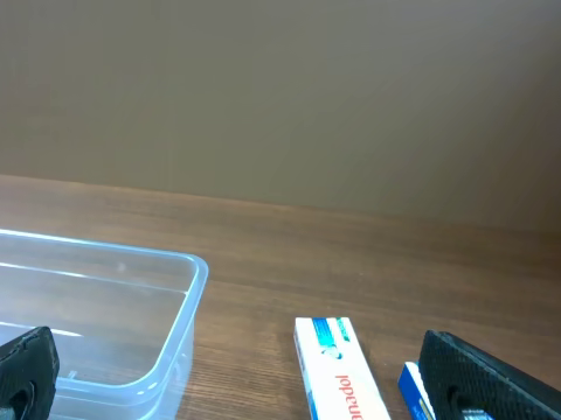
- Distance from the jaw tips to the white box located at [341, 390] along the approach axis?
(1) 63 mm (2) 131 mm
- (2) 131 mm
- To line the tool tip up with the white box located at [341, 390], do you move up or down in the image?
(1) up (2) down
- (2) down
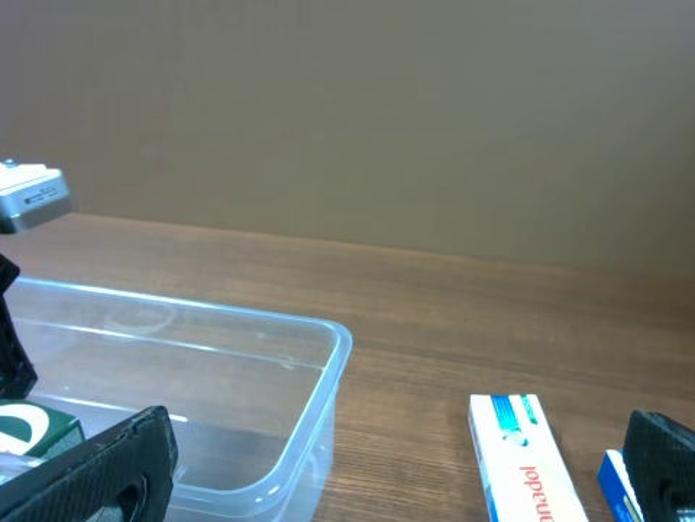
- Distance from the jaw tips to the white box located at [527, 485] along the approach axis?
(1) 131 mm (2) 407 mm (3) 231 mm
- (1) 131 mm
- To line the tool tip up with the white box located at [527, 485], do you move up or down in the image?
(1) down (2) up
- (1) down
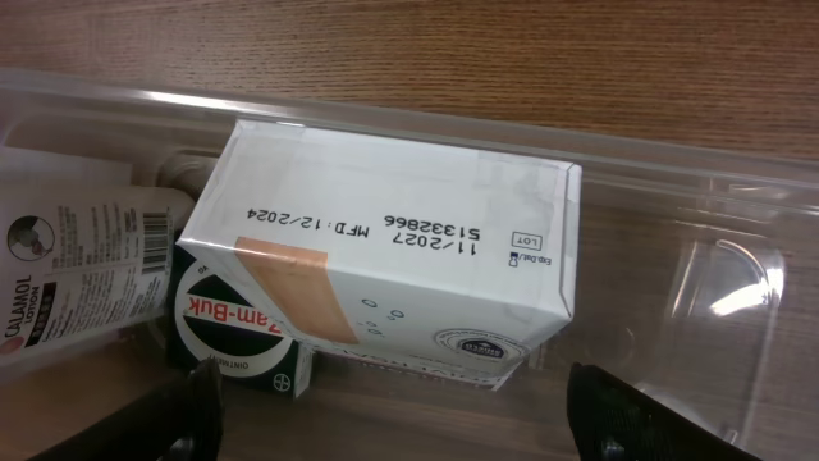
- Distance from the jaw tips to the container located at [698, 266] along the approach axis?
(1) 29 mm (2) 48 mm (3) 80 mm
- (3) 80 mm
